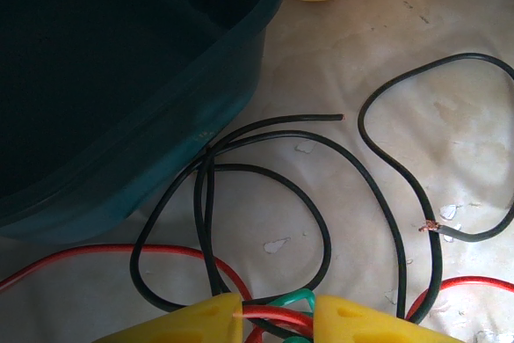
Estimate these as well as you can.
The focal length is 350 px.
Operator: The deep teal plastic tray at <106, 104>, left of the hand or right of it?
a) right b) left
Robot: b)
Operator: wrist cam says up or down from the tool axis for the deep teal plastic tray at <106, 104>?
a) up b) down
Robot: a)
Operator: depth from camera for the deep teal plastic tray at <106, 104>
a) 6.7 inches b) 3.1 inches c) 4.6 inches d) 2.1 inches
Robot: a)
